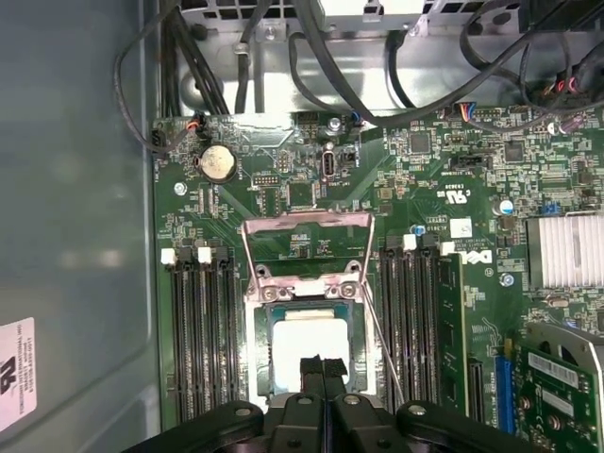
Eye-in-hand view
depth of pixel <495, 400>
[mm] Around 225 mm.
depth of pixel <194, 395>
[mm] Around 221 mm.
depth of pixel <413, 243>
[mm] Around 209 mm.
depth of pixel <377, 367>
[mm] Around 224 mm.
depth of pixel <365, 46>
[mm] Around 244 mm.
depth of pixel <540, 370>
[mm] Around 188 mm.
